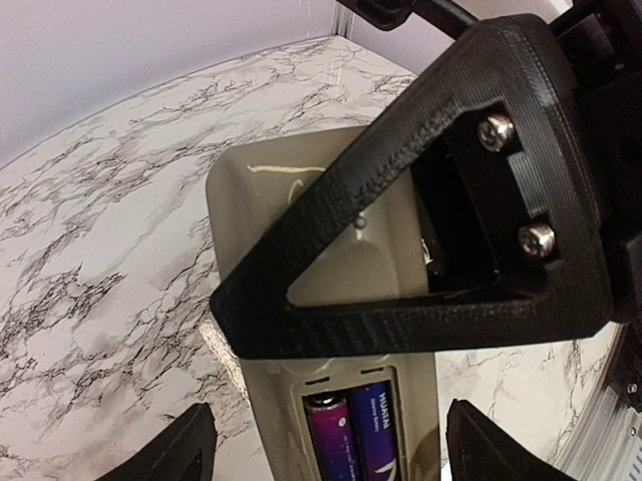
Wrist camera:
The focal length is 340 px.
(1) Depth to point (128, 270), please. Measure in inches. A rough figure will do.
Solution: About 11in
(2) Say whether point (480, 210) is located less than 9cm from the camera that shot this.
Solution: Yep
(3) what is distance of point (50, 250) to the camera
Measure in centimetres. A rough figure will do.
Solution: About 28cm
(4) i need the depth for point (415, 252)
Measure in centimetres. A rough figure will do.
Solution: About 7cm
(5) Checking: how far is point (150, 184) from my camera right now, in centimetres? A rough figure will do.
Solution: About 34cm
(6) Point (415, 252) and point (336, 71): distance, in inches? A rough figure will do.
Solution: About 21in
